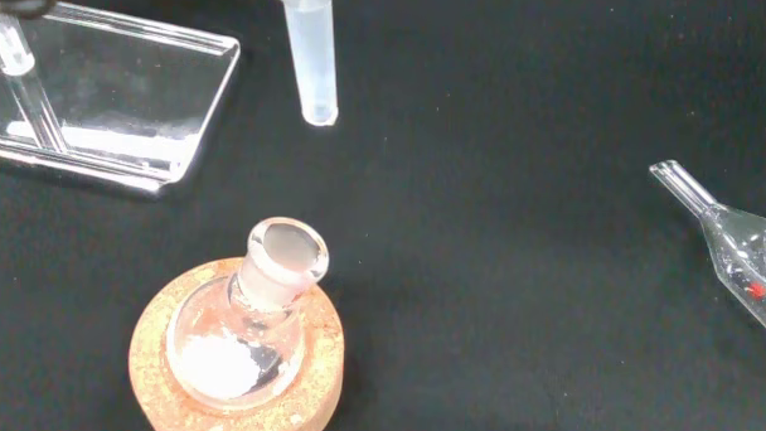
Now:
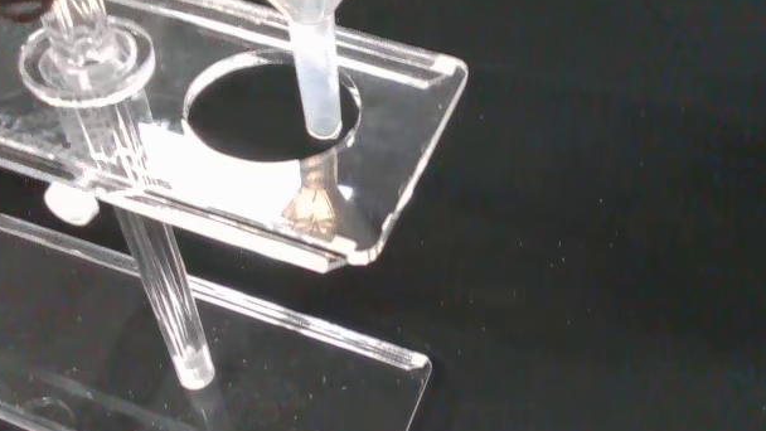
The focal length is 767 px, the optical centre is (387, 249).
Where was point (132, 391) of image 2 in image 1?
out of view
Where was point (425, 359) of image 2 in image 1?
[234, 42]
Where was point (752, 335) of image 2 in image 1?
[524, 13]
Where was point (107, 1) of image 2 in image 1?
out of view
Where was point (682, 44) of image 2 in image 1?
out of view
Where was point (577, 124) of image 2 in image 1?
out of view
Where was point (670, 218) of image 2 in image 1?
out of view
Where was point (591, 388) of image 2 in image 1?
[384, 58]
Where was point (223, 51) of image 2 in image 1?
out of view
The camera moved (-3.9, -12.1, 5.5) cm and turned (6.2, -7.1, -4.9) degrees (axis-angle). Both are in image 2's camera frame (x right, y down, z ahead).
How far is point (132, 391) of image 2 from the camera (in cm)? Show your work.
In image 1: out of view, so can't triangulate
Depth by eye ≈ 35.4 cm
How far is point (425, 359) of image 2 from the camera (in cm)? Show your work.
In image 1: (234, 42)
Lens distortion: small
Corrected for the turn = (234, 42) rotated by (-6.2, 7.1, 4.9) degrees = (347, 124)
Disparity in y = 124 - 359 = -235 px
Pixels from centre = 124 - 249 = -125 px
Depth = (focal length × move down - pixels from centre × move ahead) / disparity = (767 × (-12.1) - (-125) × 5.5) / (-235) = (-9280.7 - (-687.5)) / (-235) = -8593.2 / (-235) = 36.6 cm
